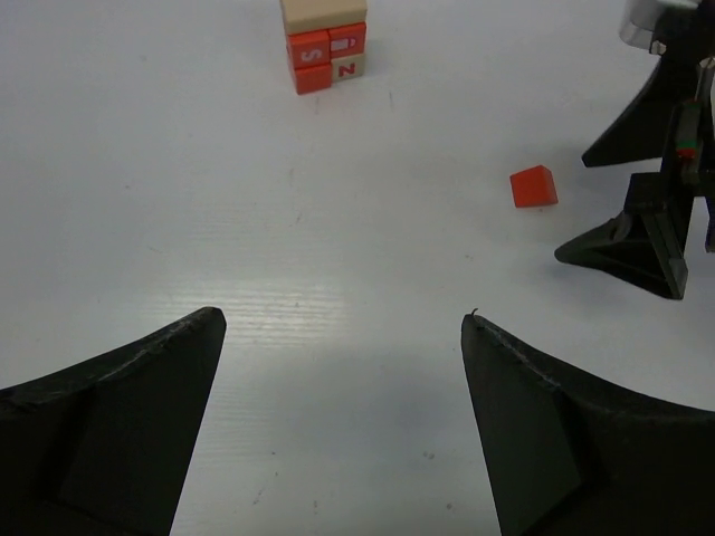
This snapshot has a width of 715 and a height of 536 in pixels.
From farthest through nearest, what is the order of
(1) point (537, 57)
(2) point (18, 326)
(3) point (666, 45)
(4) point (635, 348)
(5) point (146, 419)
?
1. (1) point (537, 57)
2. (4) point (635, 348)
3. (2) point (18, 326)
4. (3) point (666, 45)
5. (5) point (146, 419)

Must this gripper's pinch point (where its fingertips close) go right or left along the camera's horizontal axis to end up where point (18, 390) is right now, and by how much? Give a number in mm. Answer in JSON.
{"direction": "left", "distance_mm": 57}

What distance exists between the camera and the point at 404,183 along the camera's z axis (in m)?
0.369

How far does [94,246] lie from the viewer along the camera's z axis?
13.44 inches

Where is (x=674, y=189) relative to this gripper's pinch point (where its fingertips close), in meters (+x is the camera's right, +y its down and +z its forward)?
(0.159, -0.057, 0.060)

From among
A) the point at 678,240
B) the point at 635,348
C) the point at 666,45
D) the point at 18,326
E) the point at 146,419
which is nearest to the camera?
the point at 146,419

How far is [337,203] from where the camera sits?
1.187 ft

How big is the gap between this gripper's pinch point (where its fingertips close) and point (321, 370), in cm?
20.0

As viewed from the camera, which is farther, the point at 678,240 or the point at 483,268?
the point at 483,268

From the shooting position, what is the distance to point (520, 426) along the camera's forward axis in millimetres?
95

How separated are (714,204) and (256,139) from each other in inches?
12.32

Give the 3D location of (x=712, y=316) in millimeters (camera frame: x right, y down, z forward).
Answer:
(303, 38, 371)

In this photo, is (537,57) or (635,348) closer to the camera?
(635,348)

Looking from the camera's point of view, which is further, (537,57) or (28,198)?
(537,57)

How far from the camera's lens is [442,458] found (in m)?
0.336

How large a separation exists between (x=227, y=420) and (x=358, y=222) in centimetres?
18.4

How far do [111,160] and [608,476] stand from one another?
0.394m

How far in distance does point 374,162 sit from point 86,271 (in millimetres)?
245

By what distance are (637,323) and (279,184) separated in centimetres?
32.0

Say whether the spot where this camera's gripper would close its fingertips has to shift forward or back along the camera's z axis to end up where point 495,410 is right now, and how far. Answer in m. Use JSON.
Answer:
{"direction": "back", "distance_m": 0.038}

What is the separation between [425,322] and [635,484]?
0.295m

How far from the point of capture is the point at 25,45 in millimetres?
363

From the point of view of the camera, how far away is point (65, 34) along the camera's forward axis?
14.46 inches

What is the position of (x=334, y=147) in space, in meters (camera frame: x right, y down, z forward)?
(-0.019, -0.105, 0.370)

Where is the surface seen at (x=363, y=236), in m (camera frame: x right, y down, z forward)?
(0.005, -0.029, 0.359)

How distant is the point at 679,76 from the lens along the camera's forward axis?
0.817 feet

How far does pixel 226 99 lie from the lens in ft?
1.211
